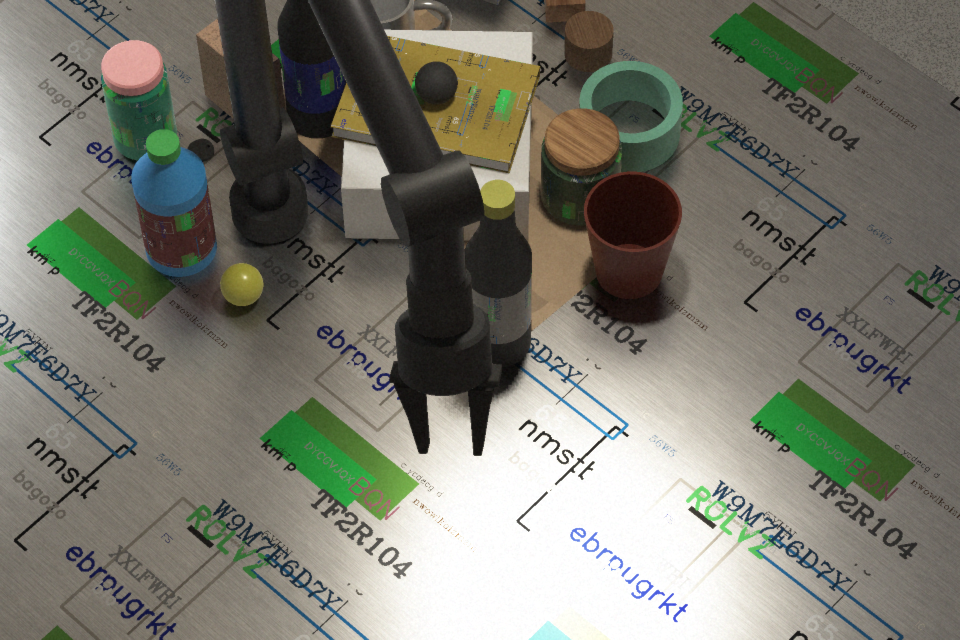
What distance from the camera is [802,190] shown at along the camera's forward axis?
2599 millimetres

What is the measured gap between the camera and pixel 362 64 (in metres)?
2.009

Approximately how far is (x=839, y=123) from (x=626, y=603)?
564mm

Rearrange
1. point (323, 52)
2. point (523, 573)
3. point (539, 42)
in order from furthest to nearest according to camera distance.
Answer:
point (539, 42) > point (323, 52) > point (523, 573)

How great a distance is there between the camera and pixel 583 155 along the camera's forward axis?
2506 millimetres

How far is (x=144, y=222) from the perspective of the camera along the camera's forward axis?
249.6 centimetres

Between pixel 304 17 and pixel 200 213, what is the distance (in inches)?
8.03

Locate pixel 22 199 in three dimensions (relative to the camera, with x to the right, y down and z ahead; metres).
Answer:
(-0.437, -0.115, 2.602)

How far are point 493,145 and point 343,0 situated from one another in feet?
1.690

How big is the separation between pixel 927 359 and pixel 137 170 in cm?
74.0

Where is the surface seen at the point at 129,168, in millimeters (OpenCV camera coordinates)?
(-337, -146, 2621)

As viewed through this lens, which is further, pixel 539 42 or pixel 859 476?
pixel 539 42

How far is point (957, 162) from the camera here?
8.578 ft

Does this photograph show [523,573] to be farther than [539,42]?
No

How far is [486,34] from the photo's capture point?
2601mm

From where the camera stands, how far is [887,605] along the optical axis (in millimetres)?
2358

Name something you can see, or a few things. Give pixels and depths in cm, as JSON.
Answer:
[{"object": "bottle", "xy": [502, 274], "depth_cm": 237.2}]

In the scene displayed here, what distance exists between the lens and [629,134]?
2.577 m
